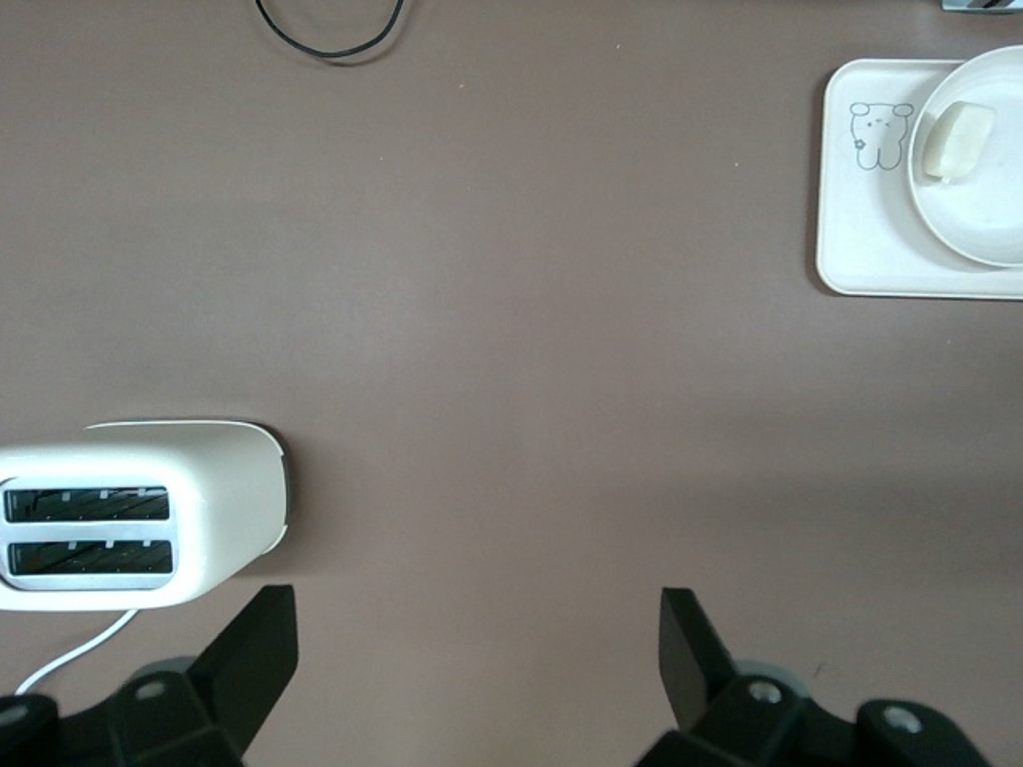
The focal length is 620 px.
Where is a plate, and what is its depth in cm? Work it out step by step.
Location: (975, 211)
Edges: (965, 63), (965, 256)
Size in pixels = 256 - 63 = 193 px
True size ≈ 17.4 cm
Distance = focal length × true size / size in pixels = 620 × 17.4 / 193 = 55.9 cm
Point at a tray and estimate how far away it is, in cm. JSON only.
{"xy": [875, 246], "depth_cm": 59.6}
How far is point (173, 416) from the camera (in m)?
0.622
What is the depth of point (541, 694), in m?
0.630
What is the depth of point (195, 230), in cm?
61.0
